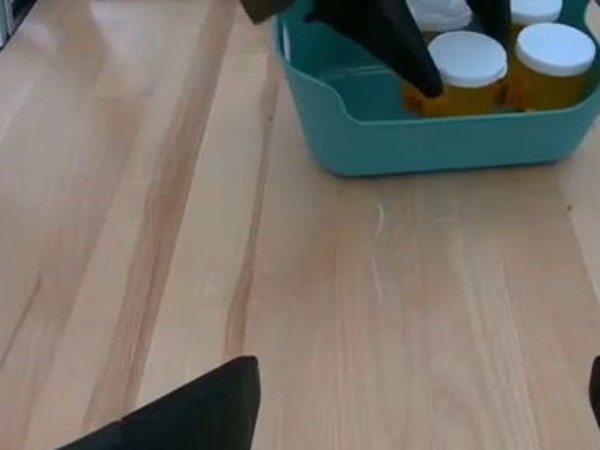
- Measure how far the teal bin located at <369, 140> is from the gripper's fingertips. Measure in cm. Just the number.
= 21
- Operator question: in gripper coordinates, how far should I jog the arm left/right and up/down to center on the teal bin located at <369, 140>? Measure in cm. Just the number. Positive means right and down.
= -1, -3
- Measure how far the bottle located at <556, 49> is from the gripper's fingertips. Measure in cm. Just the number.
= 25
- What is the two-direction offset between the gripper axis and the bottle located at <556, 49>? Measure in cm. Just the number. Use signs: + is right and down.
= 9, -8
